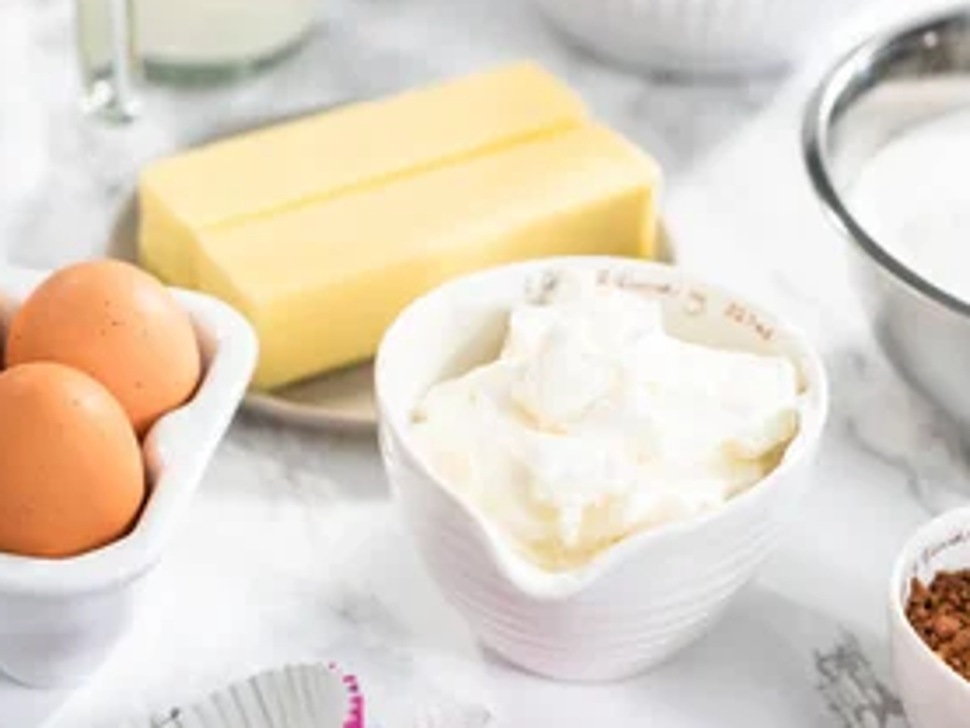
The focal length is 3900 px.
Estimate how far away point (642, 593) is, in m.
0.795
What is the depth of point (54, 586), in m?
0.780
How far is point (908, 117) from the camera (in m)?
0.935
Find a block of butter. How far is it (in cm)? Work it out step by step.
Pixel: (390, 208)
Endpoints: (145, 264), (646, 155)
Apparent size = √((646 − 145)² + (264 − 155)²) = 513 px
True size ≈ 12.0 cm
Depth = focal length × true size / apparent size = 3900 × 12.0 / 513 = 91.2 cm
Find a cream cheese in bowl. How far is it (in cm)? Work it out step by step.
Pixel: (593, 453)
Endpoints: (386, 460), (817, 446)
Apparent size = √((817 − 386)² + (460 − 446)²) = 431 px
True size ≈ 8.9 cm
Depth = focal length × true size / apparent size = 3900 × 8.9 / 431 = 80.5 cm
